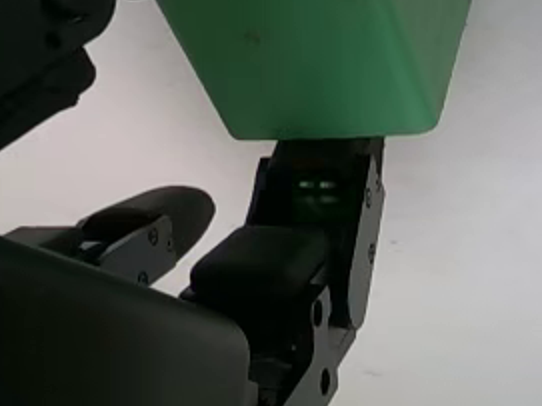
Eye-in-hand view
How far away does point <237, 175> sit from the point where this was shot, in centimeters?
around 30.6 cm

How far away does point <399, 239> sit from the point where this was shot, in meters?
around 0.313 m

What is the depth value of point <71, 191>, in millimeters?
around 365 mm

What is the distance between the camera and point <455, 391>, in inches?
around 17.3 in

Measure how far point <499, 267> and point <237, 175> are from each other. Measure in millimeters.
around 104 mm

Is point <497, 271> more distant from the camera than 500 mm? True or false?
false

